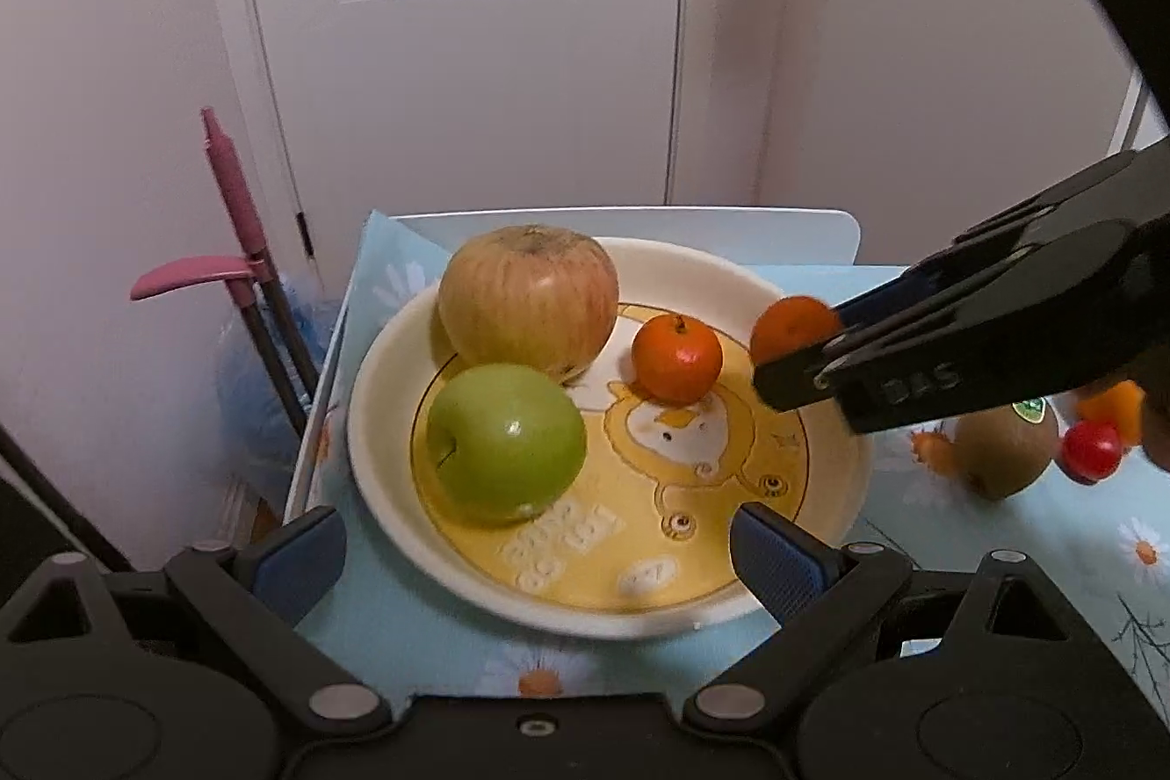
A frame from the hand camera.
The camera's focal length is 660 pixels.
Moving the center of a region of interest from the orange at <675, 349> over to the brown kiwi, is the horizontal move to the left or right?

Right.

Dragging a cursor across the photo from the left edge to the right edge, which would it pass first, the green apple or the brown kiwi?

The green apple.

